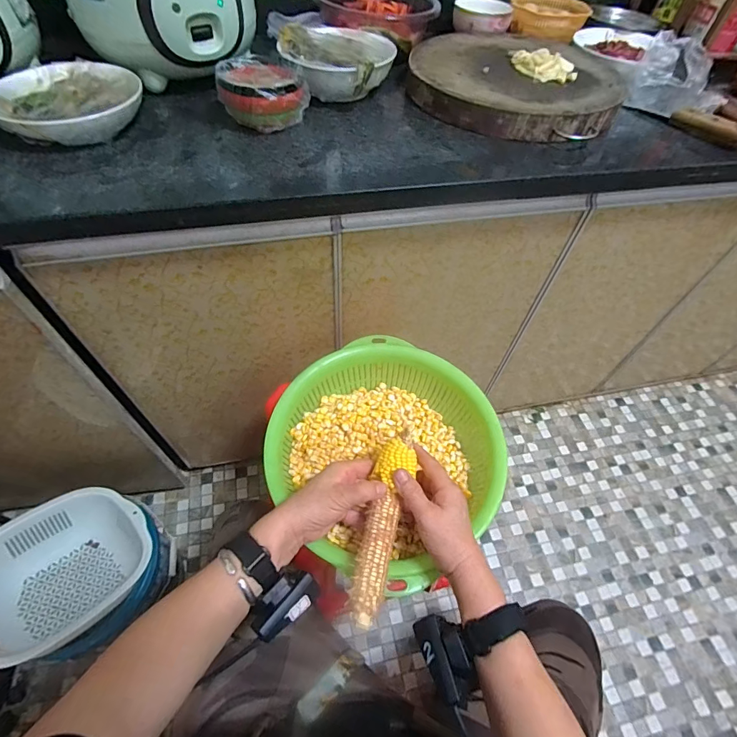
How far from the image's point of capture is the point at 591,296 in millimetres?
824

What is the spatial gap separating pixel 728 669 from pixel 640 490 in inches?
15.71

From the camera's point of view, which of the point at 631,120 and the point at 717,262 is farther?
the point at 717,262

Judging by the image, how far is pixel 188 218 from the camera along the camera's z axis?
0.47 metres

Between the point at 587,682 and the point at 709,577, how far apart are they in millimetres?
757

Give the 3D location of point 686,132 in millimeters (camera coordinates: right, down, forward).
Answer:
(508, -378, 639)

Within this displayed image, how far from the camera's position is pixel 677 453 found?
1184 mm

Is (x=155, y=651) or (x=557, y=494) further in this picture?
(x=557, y=494)

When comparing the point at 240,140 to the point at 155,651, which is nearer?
the point at 155,651

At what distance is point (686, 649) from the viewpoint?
0.90m

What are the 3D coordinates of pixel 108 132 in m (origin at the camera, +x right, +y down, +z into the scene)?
(-0.334, -0.303, 0.513)

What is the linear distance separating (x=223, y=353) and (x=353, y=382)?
0.850 ft

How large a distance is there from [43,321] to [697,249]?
1127 millimetres

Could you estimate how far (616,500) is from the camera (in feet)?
3.59

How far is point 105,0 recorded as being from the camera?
20.11 inches

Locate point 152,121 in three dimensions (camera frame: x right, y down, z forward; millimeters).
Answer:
(-304, -348, 562)

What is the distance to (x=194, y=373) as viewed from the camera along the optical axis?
0.74m

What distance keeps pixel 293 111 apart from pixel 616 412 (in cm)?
123.7

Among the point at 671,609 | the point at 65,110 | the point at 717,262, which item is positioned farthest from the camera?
the point at 671,609

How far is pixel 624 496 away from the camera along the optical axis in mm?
1101

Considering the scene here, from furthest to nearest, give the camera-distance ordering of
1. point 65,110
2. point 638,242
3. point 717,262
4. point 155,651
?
1. point 717,262
2. point 638,242
3. point 65,110
4. point 155,651

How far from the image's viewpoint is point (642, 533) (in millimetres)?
1044

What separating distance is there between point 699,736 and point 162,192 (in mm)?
1367
